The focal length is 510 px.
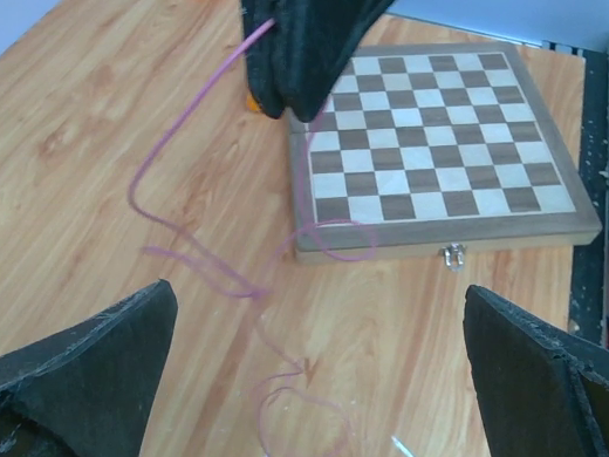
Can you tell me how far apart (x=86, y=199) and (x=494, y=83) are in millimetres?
468

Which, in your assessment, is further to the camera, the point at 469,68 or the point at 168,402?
the point at 469,68

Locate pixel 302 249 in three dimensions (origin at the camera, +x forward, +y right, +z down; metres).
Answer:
(0.456, -0.001, 0.018)

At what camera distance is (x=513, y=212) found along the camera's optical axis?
18.79 inches

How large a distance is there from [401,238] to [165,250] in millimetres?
221

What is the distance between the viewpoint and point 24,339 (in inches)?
17.09

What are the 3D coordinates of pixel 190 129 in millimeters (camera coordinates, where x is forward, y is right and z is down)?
(573, -127, -111)

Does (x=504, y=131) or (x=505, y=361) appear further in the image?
(x=504, y=131)

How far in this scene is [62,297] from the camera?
1.496ft

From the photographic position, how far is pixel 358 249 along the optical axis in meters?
0.459

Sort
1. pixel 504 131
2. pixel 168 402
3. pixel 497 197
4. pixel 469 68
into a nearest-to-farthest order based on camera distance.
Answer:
pixel 168 402 → pixel 497 197 → pixel 504 131 → pixel 469 68

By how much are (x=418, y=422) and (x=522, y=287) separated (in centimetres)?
16.3

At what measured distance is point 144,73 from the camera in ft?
2.061

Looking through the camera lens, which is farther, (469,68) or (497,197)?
(469,68)

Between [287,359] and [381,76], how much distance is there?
346mm

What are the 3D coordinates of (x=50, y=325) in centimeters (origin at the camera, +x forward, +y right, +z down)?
(44.1, -21.9, 8.4)

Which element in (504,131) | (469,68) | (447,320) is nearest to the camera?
(447,320)

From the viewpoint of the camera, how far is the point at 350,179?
1.644 feet

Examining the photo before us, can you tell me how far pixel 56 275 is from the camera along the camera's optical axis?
1.538 feet

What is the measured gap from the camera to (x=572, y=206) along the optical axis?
479 millimetres

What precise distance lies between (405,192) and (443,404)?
19.9 cm

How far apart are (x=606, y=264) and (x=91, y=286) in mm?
486

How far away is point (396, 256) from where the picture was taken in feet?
1.550
